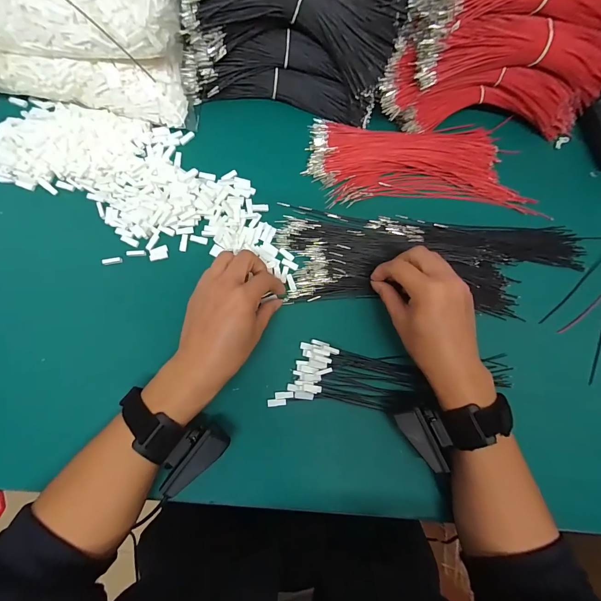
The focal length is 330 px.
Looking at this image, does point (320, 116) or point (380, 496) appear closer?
point (380, 496)

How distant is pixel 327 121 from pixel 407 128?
0.098 metres

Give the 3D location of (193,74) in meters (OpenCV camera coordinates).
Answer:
(-0.125, -0.260, 0.370)

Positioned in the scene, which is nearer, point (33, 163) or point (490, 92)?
point (33, 163)

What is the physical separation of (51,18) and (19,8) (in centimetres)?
3.5

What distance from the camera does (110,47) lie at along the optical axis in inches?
12.17

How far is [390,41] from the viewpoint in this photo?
370mm

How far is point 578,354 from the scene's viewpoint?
581mm

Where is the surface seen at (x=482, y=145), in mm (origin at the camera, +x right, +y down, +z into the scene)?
(220, -189, 423)

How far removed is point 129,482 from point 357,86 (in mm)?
466

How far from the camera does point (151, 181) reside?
364 millimetres

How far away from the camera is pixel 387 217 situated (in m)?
0.402

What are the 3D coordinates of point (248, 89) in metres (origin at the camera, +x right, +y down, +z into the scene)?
(-0.066, -0.256, 0.395)

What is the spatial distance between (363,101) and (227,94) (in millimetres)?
163

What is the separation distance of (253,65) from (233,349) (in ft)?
1.071

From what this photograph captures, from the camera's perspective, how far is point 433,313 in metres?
0.296

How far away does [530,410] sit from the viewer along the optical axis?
2.208 feet

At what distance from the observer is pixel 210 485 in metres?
0.325

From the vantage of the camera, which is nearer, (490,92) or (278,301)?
(278,301)

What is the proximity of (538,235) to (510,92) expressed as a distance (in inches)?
6.89

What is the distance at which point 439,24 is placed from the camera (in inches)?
13.65
